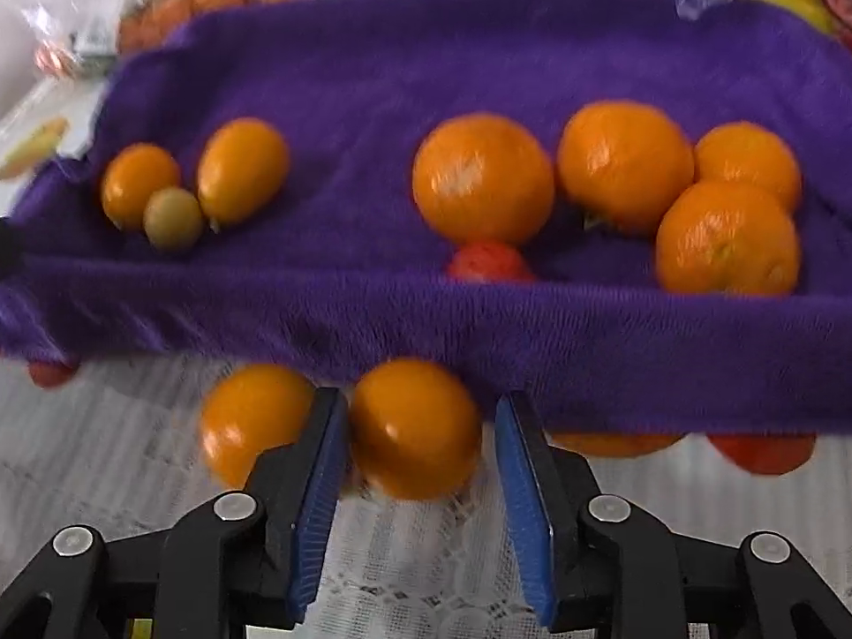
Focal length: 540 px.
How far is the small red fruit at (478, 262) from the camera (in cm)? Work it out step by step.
True span ~ 2.1 cm
Edges: (450, 262), (526, 263)
Apparent span = sqrt((526 - 450)**2 + (263 - 262)**2) = 76 px
Depth = focal length * true span / apparent span = 540 * 2.1 / 76 = 14.9 cm
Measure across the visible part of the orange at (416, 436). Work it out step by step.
True span ~ 3.2 cm
Edges: (416, 360), (416, 498)
Apparent span = 498 - 360 = 138 px
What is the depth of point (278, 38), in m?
0.282
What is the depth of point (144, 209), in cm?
19.3
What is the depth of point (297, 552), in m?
0.070
